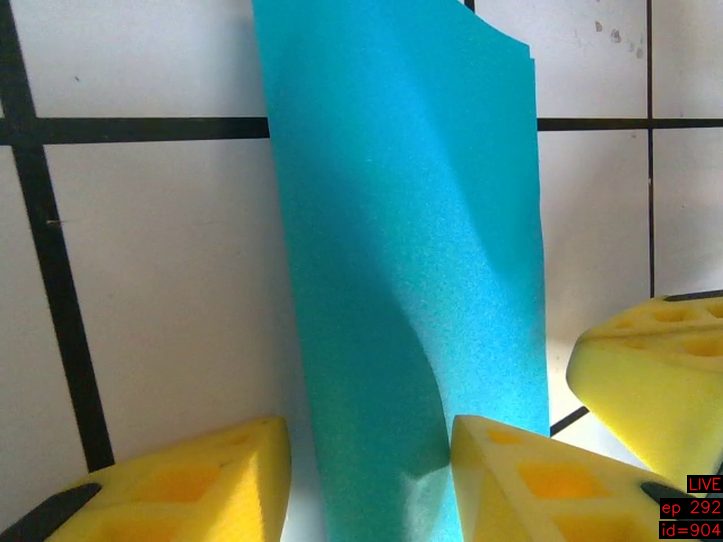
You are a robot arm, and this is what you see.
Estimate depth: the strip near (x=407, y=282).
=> 0.100 m.
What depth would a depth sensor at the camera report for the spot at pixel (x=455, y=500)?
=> 0.108 m.
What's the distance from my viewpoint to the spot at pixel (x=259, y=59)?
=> 0.085 m.
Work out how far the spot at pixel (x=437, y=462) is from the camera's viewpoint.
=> 0.103 m.
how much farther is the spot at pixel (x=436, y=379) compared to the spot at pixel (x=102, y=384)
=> 0.031 m.
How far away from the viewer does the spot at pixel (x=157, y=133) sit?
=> 0.076 m.
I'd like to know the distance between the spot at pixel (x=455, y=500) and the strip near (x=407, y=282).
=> 0.055 m.
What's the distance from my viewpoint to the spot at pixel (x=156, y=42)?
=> 0.075 m.
